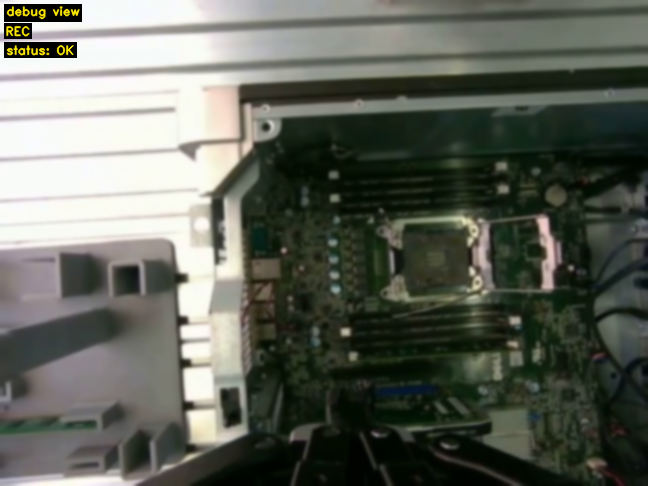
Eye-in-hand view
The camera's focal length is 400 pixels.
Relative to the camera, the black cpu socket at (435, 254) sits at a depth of 0.36 meters.
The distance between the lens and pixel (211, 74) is 0.38 meters.
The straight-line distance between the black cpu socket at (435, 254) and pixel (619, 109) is 0.17 meters.
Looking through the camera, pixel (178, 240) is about 0.38 meters away.
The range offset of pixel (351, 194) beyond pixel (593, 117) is 0.10 meters.
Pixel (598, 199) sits 0.38 meters from the camera.
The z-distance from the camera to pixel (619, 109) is 0.24 meters.
